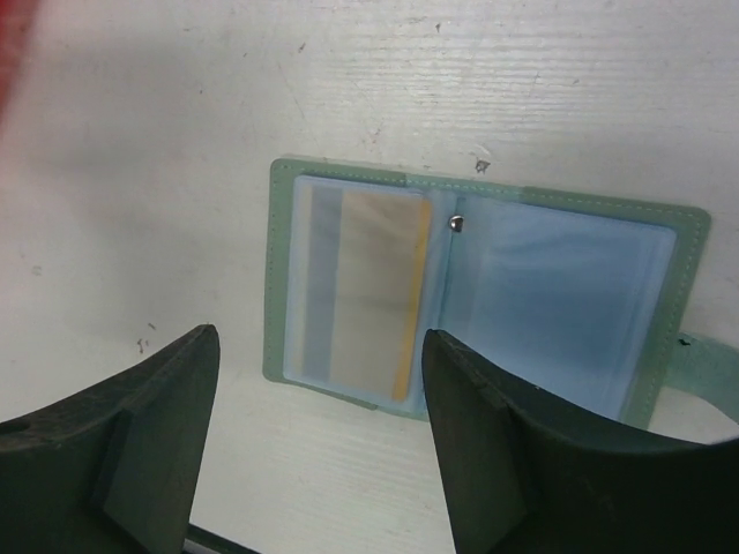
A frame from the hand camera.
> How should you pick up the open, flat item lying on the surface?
Pinch it gently by its stitched border so you don't crease or tear the clear pockets.
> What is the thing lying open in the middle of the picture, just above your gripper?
An open card holder with clear pockets
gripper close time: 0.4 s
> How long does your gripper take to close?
Your gripper takes 0.4 s to close.
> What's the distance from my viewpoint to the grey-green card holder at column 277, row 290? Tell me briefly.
About 22.9 cm from the camera.
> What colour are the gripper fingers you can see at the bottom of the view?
Your gripper fingers are black.
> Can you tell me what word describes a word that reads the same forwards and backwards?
A palindrome
